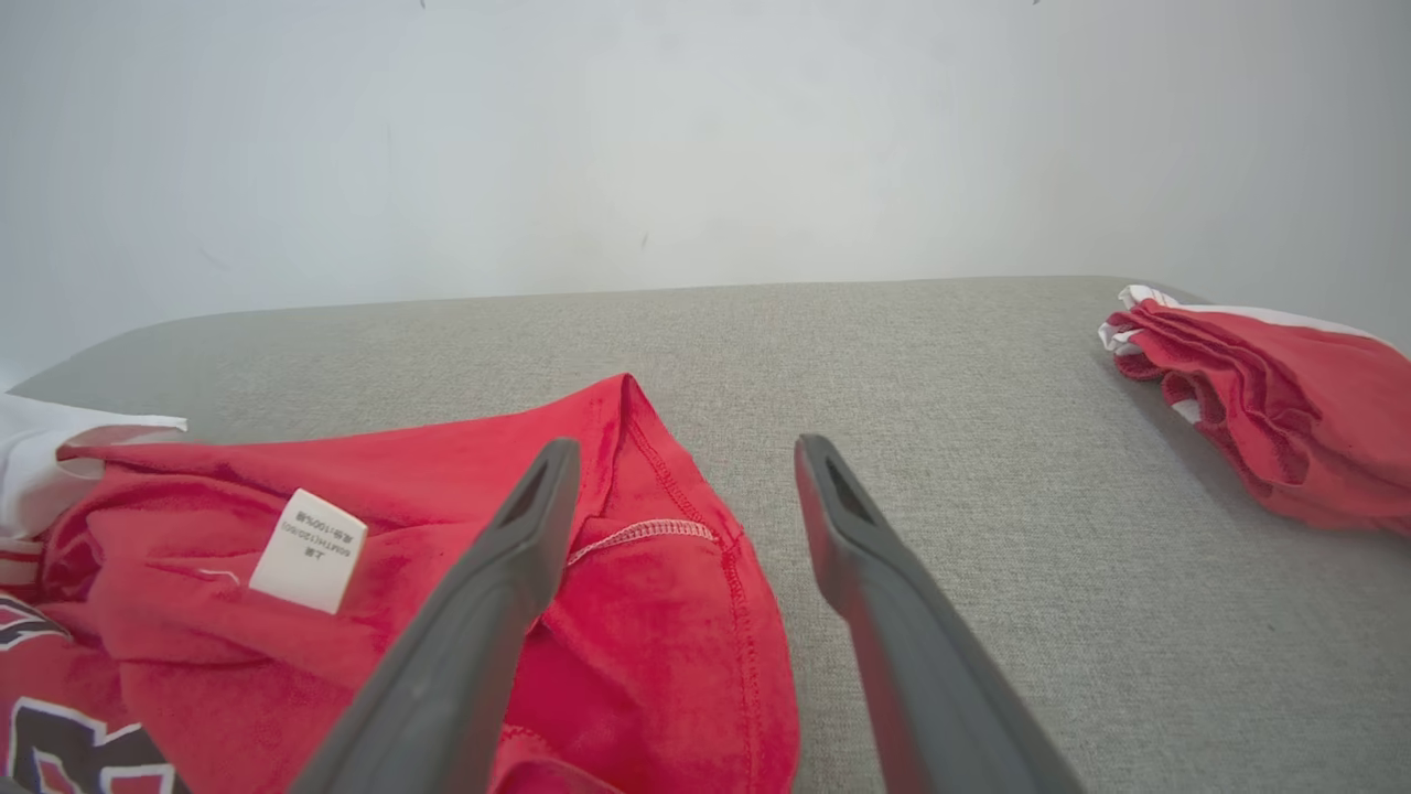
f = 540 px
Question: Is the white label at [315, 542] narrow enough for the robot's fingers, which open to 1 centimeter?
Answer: No.

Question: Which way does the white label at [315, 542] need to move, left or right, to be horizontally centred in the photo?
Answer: Right.

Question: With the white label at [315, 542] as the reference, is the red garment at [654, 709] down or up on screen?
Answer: Down.

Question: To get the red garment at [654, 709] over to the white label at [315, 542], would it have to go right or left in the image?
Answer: Left.

